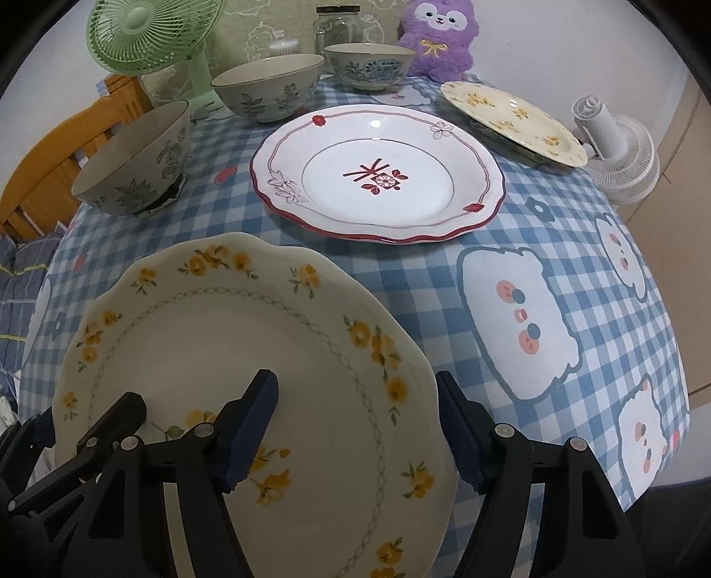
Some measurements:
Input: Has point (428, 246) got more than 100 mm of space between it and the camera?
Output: yes
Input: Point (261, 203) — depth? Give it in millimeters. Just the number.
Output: 185
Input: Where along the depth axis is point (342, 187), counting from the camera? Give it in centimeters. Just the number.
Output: 18.4
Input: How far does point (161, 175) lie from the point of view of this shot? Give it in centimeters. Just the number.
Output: 15.2
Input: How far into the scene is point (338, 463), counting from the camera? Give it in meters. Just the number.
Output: 0.102
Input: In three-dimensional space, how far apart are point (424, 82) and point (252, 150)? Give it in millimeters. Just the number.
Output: 305
